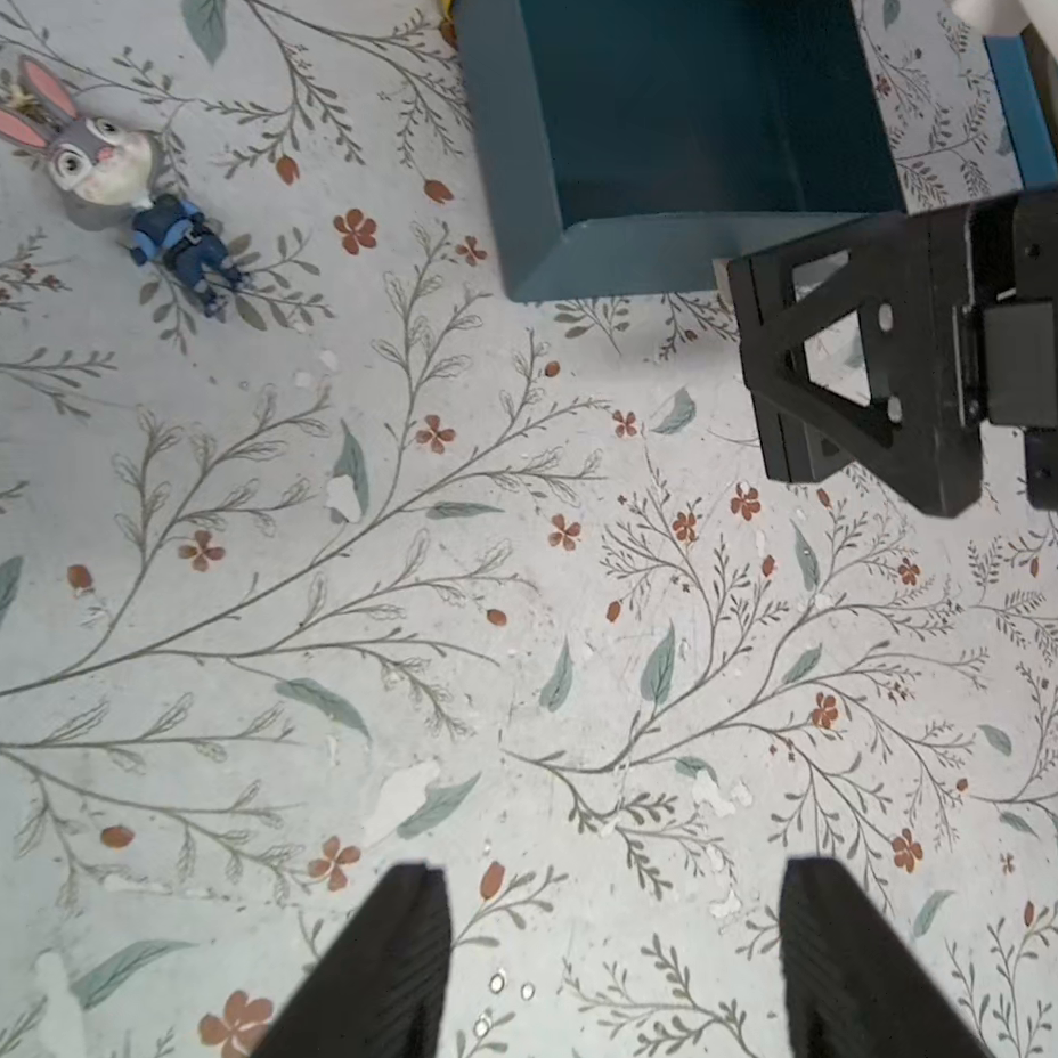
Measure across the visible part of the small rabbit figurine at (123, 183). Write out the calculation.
True size ~ 2.9 cm
Opposite edges: (83, 222), (154, 153)
Size in the image = sqrt((154 - 83)**2 + (222 - 153)**2) = 99 px
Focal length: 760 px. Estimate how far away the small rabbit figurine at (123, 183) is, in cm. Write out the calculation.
Depth = focal length * true size / size in the image = 760 * 2.9 / 99 = 22.3 cm
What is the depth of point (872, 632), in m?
0.376
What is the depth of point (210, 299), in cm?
25.3
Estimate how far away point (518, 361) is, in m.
0.309
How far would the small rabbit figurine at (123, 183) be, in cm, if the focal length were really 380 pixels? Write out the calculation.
Depth = focal length * true size / size in the image = 380 * 2.9 / 99 = 11.1 cm
